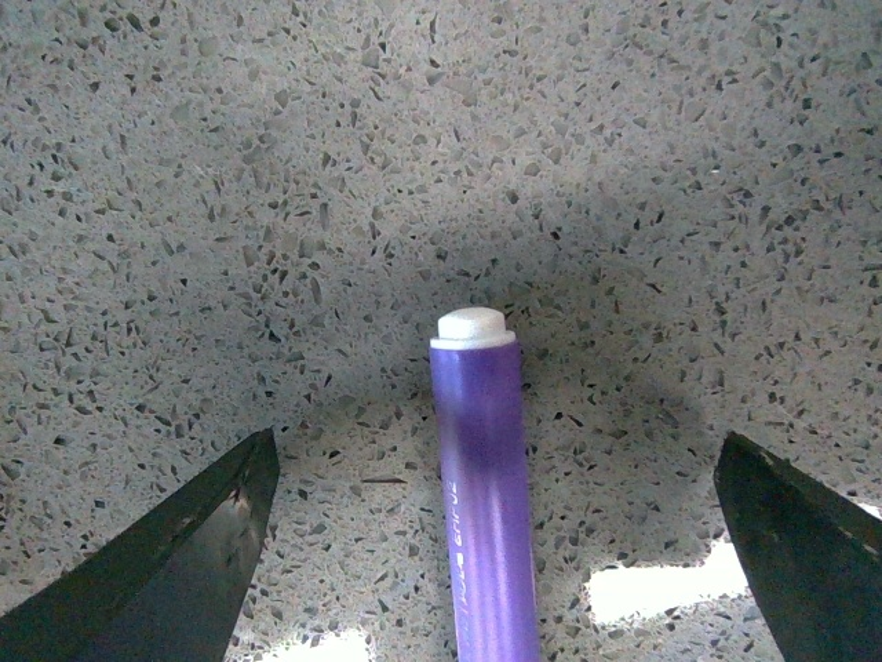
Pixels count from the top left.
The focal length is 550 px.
Q: how far is the purple pen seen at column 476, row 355 away from the gripper tips
Roughly is fine. Spell it out.
A: two centimetres
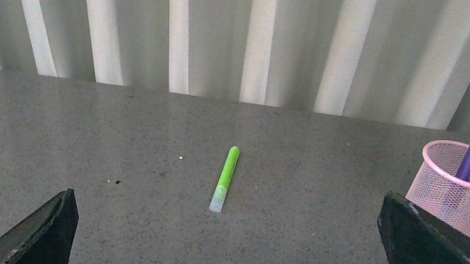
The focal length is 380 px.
Q: how far is the green marker away from the gripper tips
Roughly is fine. Spell it out.
A: thirty-nine centimetres
